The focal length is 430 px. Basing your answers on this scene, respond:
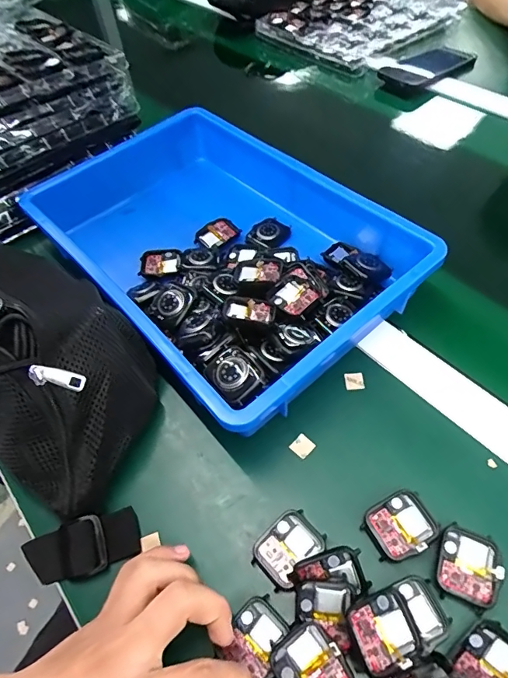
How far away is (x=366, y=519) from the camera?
307 millimetres

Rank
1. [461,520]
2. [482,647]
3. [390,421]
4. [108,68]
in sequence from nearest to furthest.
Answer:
1. [482,647]
2. [461,520]
3. [390,421]
4. [108,68]

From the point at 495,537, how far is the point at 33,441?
1.080ft

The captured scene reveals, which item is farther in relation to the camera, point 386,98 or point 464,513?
point 386,98

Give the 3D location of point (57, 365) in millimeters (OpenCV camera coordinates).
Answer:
(-140, 18, 308)

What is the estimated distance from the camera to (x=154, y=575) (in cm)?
25.6

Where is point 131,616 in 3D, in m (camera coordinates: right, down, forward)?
(-0.069, 0.156, 0.245)

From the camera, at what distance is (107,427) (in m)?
0.321

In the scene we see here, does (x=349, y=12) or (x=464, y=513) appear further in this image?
(x=349, y=12)

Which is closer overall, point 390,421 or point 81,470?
point 81,470

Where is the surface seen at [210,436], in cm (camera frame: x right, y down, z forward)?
(-3.7, 8.1, 36.3)

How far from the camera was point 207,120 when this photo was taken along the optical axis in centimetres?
51.9

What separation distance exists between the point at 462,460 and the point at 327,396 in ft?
0.372

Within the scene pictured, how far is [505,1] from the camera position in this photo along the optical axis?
2.512 feet

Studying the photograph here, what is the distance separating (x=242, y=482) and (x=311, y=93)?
107.0cm

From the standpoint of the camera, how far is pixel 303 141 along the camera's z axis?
1246 millimetres

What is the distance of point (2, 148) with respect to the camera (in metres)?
0.452

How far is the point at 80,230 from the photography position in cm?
51.2

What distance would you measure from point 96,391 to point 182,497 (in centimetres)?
10.3

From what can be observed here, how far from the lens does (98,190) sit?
1.668 feet

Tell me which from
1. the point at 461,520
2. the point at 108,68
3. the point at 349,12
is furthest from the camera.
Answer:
the point at 349,12

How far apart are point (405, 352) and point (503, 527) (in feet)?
0.516

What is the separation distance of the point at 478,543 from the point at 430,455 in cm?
6.7
